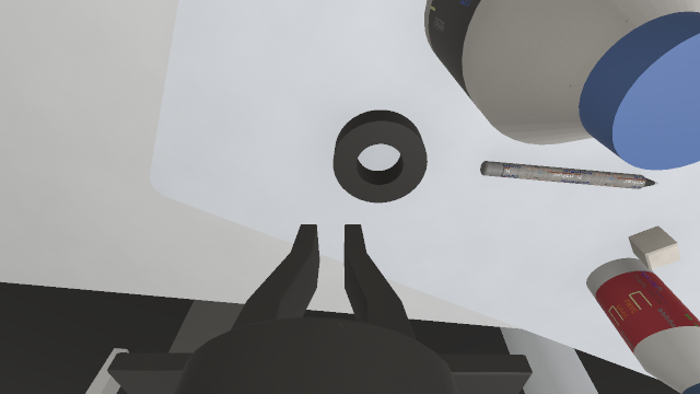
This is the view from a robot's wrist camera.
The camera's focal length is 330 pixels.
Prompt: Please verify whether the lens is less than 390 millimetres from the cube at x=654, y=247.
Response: yes

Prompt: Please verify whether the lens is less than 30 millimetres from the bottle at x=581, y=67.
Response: no

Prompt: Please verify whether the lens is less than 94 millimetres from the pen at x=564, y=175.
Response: no

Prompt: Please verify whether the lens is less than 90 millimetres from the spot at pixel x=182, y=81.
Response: no

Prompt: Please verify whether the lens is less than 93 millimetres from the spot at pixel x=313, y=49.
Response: no

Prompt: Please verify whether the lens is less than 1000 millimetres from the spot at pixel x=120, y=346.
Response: no

